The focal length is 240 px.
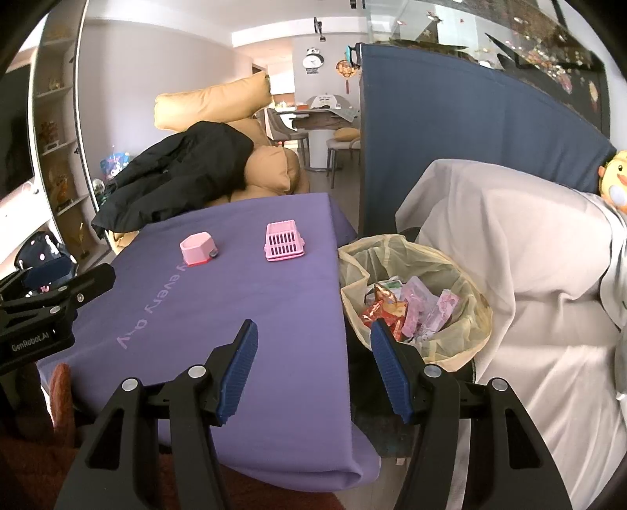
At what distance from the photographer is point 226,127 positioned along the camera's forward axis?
841mm

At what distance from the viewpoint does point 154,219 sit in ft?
1.93

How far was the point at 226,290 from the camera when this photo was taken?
32.2cm

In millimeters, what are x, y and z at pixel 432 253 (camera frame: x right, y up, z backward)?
(199, 18, -374)

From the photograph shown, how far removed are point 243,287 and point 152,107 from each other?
2853 mm

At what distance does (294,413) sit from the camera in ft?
0.58

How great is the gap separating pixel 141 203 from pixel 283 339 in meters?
0.64

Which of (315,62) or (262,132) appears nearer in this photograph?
(262,132)

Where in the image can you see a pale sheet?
(510, 255)

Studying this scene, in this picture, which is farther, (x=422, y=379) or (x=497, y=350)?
(x=497, y=350)

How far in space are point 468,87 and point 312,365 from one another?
62.7 cm

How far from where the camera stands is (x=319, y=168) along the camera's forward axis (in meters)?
2.90

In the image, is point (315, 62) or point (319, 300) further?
point (315, 62)

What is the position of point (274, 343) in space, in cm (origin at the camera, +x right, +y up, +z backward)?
(-4.1, -8.3, -24.2)

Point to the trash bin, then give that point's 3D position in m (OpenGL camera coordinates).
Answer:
(466, 298), at (0.219, -0.049, -0.295)

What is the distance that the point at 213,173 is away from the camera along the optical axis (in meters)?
0.70

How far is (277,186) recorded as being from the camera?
71.0 centimetres

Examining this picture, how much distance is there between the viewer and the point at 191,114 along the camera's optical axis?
931mm

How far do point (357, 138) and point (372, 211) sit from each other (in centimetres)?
175.6
